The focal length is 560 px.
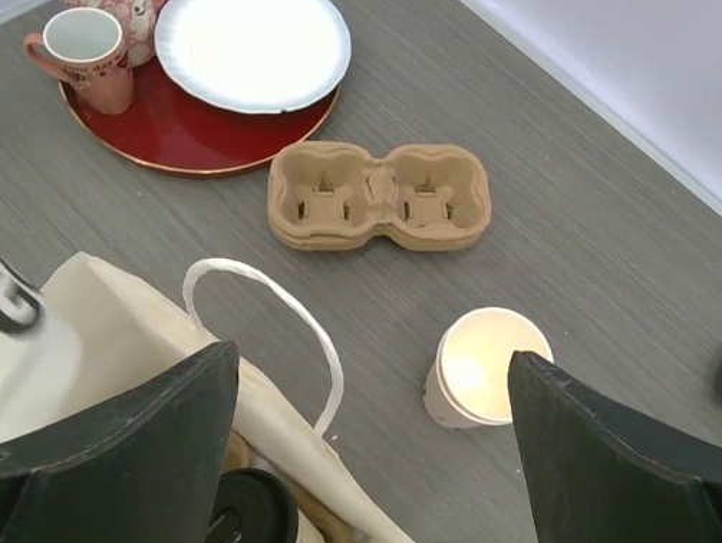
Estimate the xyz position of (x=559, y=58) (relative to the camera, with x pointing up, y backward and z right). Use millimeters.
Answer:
(277, -730, 257)

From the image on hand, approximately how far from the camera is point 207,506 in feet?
0.41

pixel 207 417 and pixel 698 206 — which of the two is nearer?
pixel 207 417

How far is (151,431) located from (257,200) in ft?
1.69

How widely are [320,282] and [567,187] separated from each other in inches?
12.28

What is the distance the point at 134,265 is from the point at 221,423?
1.493 feet

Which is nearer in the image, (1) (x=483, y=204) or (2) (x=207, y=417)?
(2) (x=207, y=417)

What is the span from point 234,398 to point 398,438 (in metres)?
0.39

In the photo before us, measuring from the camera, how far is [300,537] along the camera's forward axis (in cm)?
35.7

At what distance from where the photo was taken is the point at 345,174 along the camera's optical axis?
57.1 centimetres

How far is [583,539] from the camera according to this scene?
0.09m

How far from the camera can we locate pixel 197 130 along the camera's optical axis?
61.2cm

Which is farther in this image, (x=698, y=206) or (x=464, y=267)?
(x=698, y=206)

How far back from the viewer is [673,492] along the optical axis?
2.52 inches

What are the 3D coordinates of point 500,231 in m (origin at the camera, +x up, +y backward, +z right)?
(0.043, -0.612, 0.152)

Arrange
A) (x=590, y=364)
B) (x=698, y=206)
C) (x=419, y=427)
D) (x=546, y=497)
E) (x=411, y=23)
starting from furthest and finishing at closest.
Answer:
(x=411, y=23) → (x=698, y=206) → (x=590, y=364) → (x=419, y=427) → (x=546, y=497)

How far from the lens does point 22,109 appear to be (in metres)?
0.61

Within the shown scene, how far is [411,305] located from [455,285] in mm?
53

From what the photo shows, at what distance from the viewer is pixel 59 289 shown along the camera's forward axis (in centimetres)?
26.2

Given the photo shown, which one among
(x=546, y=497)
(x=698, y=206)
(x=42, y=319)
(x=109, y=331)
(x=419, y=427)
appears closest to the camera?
(x=546, y=497)

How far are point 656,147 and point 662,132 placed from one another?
1.9 centimetres

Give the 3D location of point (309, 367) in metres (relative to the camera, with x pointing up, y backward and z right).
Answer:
(-0.090, -0.527, -0.048)

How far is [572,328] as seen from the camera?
22.65 inches
